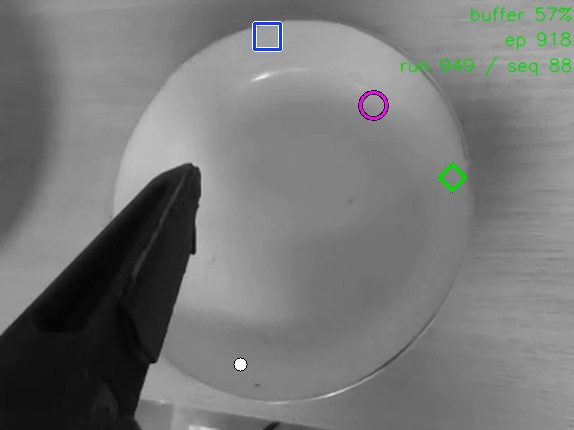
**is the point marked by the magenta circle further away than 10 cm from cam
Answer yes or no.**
yes

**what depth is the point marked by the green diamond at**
approximately 17.4 cm

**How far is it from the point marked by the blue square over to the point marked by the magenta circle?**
approximately 5.0 cm

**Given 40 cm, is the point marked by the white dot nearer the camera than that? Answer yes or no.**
yes

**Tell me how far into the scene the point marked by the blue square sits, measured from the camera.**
approximately 19.8 cm

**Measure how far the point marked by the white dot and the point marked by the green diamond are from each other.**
approximately 10.3 cm

